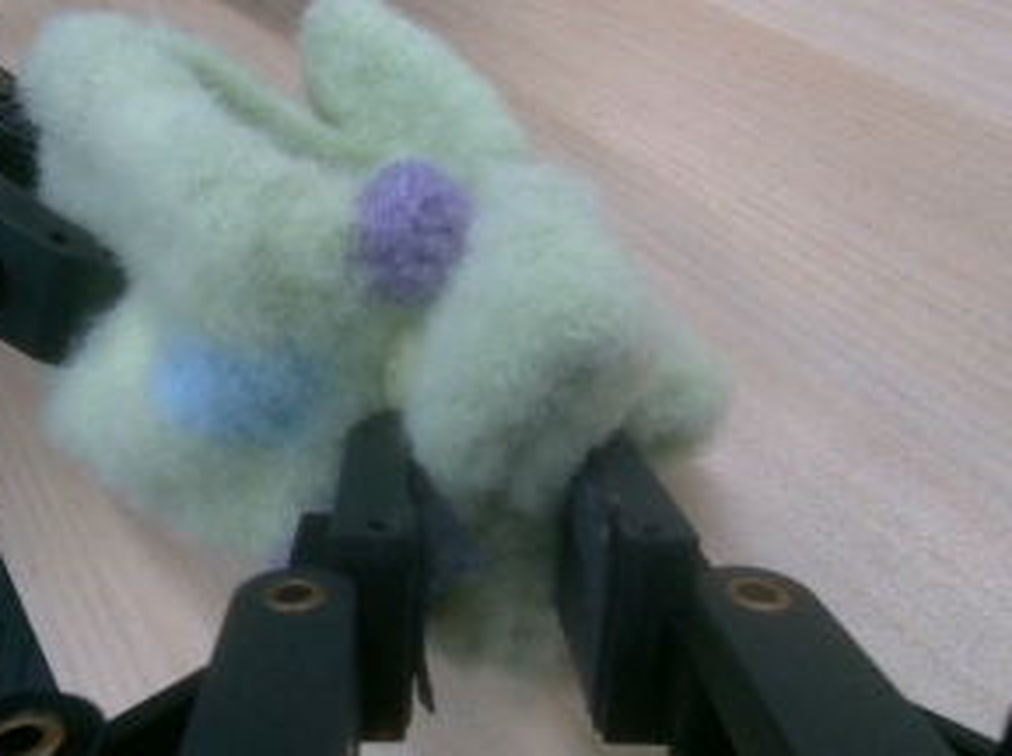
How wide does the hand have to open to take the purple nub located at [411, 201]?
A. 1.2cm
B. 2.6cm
A. 1.2cm
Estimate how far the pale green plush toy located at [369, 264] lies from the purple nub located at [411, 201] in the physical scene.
0.9cm
